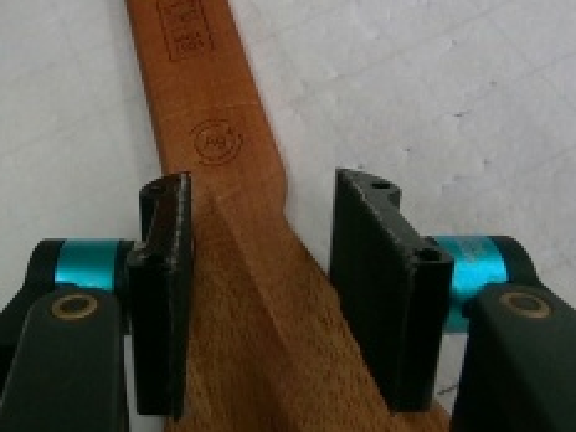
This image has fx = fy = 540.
Q: distance from camera to the surface at (232, 31)? Use cm. No need to be exact. Write numbers in words.
A: Twelve centimetres
Q: Need depth of the wooden spatula @ (229, 209) from the camera. Use cm. No need to be exact. Write numbers in words. If something is missing from the image, reply skip.
A: Ten centimetres
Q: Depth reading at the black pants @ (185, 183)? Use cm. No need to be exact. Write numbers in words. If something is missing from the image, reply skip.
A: skip
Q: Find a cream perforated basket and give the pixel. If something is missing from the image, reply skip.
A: skip
